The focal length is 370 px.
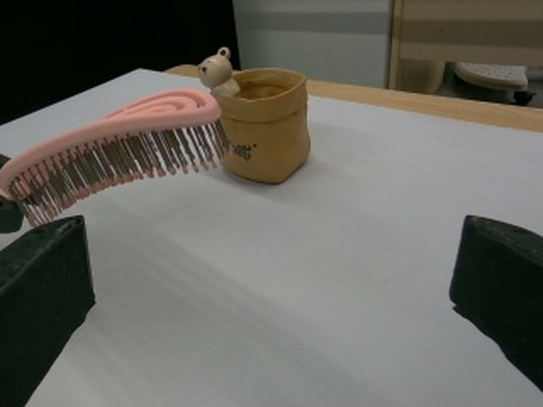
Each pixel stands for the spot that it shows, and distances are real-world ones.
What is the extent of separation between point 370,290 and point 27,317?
18.8 cm

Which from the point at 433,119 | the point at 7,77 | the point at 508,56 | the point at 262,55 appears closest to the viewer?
the point at 433,119

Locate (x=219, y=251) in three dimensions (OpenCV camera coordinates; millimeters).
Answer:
(-37, 34, 258)

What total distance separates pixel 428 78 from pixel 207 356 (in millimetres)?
1831

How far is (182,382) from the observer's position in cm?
18.3

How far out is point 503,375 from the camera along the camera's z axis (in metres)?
0.175

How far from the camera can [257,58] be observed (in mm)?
1771

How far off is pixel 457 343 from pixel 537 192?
14.8 centimetres

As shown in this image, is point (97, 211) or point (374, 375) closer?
point (374, 375)

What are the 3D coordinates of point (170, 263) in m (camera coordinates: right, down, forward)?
(-0.071, 0.042, 0.253)

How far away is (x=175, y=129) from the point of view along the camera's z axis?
0.154 meters

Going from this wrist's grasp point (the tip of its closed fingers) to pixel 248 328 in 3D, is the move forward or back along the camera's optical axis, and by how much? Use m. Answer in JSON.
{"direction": "forward", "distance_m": 0.093}

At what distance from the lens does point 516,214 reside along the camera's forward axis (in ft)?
0.849

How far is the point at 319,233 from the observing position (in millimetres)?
263

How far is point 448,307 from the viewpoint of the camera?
0.674 feet

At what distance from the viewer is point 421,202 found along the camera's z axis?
27.8cm

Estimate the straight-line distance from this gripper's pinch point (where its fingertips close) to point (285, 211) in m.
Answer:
0.174

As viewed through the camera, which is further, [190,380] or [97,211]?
[97,211]

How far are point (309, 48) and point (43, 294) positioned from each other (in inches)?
65.71

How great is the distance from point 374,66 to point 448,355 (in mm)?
1458

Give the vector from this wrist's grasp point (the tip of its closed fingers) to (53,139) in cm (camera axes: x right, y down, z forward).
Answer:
(-8.9, -3.3, 3.3)

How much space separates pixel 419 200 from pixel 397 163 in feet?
0.177

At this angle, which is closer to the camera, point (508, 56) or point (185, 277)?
point (185, 277)

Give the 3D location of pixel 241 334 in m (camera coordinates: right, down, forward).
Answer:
(-0.017, 0.072, 0.202)

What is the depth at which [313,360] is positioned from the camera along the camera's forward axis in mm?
187

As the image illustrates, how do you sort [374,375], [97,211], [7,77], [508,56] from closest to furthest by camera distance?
[374,375] → [97,211] → [7,77] → [508,56]

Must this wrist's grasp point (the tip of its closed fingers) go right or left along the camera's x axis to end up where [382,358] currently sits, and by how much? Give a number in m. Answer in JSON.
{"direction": "right", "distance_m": 0.056}
